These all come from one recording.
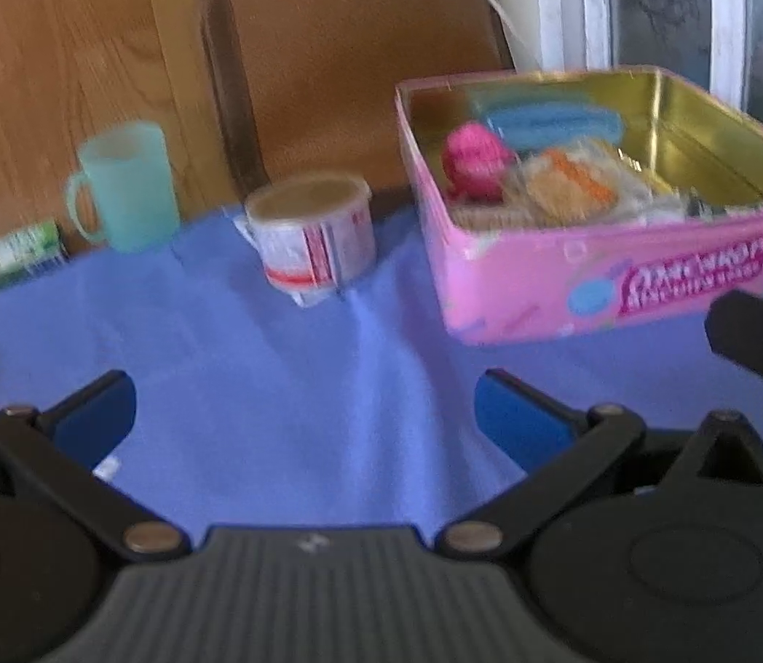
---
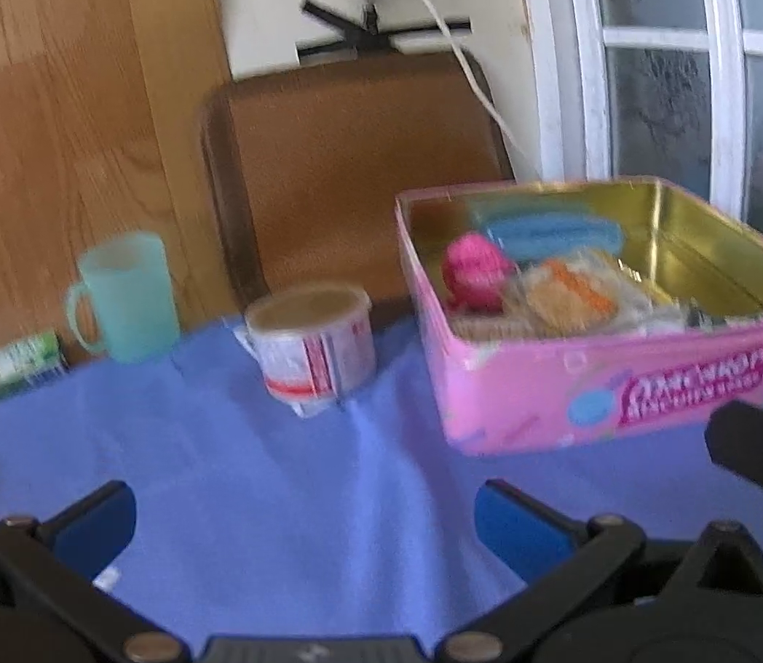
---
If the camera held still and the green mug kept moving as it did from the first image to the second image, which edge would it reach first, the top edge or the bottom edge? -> The bottom edge.
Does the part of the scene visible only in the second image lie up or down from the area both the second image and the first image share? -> Up.
